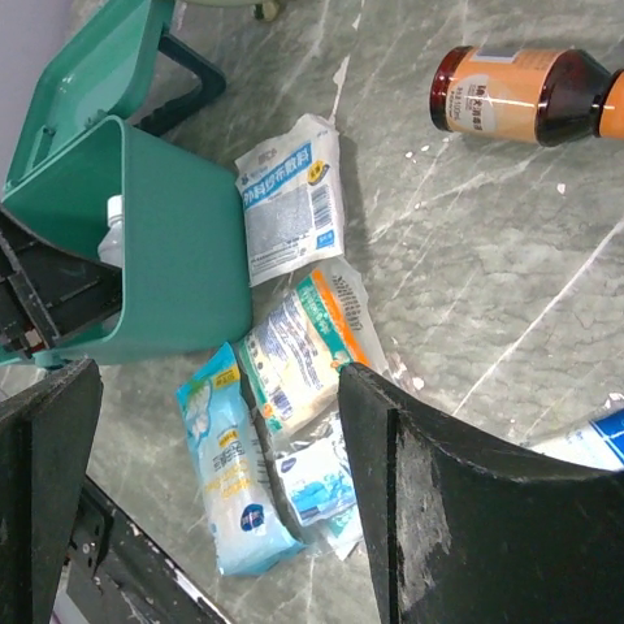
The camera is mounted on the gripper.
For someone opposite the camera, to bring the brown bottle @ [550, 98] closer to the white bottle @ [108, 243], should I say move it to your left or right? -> right
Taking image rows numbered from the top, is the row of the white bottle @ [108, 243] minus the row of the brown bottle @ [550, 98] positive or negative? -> positive
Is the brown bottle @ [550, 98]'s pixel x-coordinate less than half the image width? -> no
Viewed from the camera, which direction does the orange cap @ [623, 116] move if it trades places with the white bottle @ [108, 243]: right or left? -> left
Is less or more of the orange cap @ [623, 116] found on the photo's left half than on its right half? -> less
